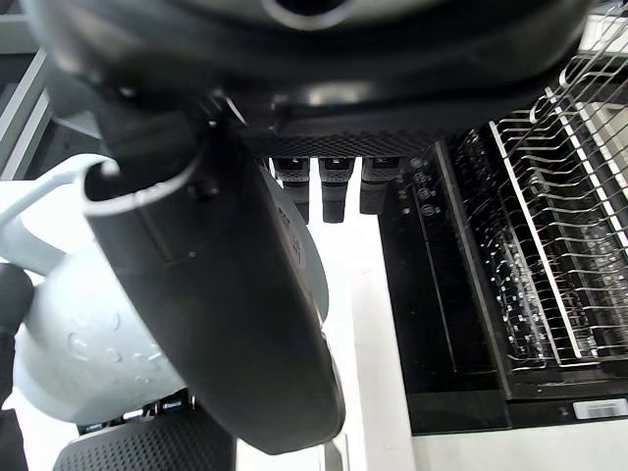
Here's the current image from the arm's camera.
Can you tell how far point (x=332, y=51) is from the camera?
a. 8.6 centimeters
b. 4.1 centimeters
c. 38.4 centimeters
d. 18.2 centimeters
b
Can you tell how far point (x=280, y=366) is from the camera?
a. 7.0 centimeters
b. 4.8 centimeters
a
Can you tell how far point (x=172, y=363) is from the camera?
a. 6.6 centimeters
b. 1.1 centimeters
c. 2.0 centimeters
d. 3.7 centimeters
a
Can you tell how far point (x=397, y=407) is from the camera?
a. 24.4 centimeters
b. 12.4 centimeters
a
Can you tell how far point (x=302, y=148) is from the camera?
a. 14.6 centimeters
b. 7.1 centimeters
b
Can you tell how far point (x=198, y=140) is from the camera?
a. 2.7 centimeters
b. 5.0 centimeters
b
